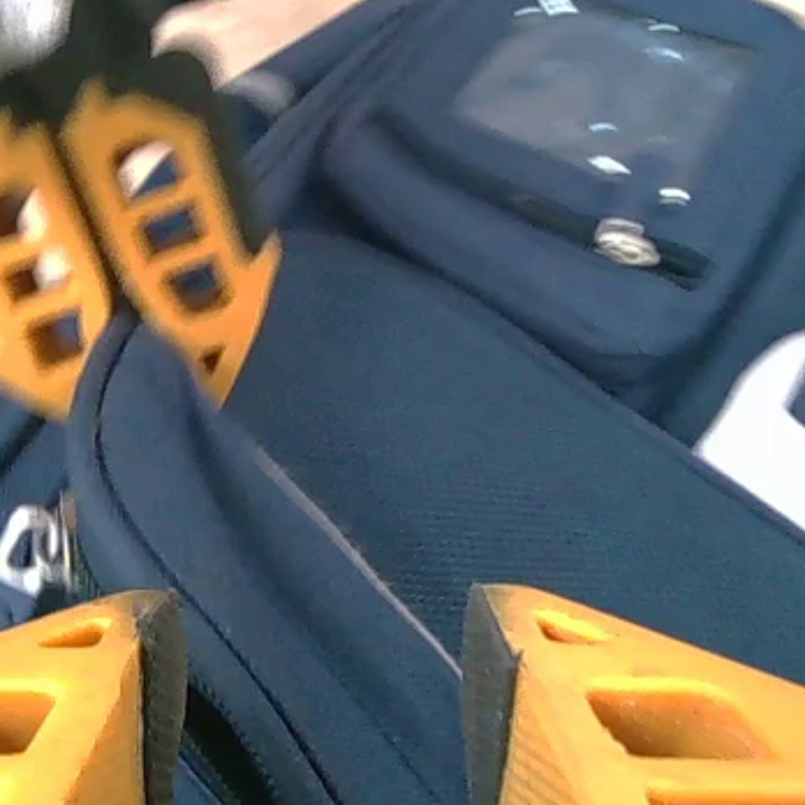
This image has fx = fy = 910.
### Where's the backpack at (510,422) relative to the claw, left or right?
Right.

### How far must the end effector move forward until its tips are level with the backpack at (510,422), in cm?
12.3 centimetres.

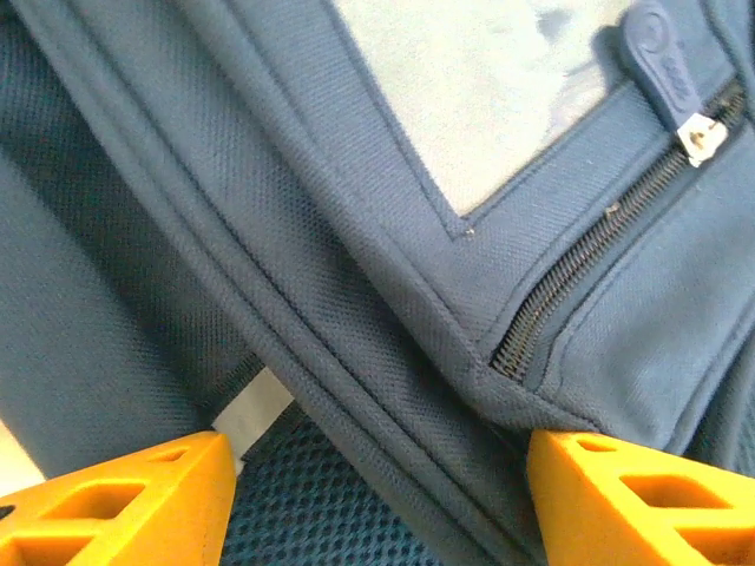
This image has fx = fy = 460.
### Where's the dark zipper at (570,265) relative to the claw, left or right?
Right.

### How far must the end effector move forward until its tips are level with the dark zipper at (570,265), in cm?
3.1 centimetres.

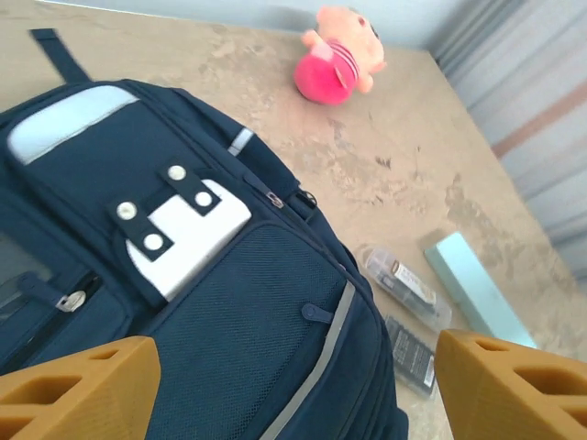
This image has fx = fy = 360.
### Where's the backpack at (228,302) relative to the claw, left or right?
Left.

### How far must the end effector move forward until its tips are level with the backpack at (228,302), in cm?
16.6 centimetres.

